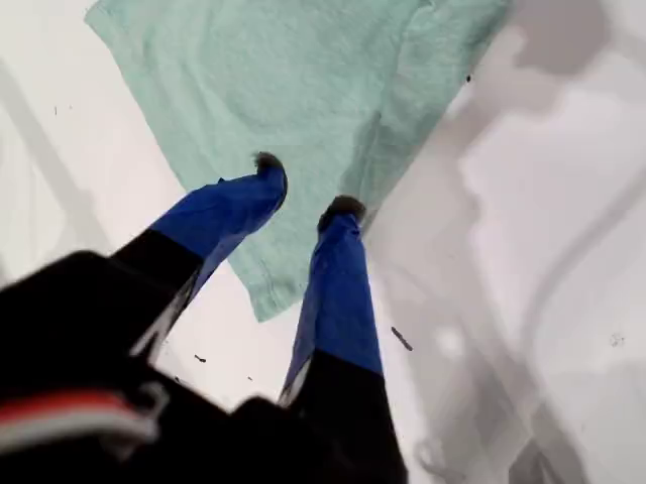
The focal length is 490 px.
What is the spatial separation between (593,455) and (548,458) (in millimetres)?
20

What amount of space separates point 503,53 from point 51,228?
377 millimetres

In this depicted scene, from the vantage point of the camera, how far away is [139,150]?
1.189 ft

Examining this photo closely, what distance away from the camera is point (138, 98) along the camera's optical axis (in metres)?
0.35

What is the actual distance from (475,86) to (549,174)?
2.18 inches

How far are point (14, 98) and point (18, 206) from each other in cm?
9.3

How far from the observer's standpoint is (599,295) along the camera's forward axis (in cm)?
22.8

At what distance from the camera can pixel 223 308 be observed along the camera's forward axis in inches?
13.51

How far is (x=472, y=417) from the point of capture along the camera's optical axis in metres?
0.27

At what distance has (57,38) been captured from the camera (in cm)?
38.9

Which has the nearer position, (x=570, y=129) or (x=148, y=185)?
(x=570, y=129)

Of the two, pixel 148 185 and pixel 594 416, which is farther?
pixel 148 185

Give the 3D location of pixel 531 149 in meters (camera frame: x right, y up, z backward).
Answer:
(0.099, 0.044, -0.234)

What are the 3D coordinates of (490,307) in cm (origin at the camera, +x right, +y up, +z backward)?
(8.7, -3.3, -25.3)

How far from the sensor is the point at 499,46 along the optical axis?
0.769 feet

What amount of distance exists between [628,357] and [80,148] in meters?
0.39

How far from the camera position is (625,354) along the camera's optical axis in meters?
0.23

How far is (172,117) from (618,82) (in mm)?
263

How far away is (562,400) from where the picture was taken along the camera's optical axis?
0.24 meters

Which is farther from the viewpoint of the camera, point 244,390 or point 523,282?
point 244,390

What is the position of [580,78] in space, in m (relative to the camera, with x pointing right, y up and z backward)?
(0.115, 0.073, -0.220)
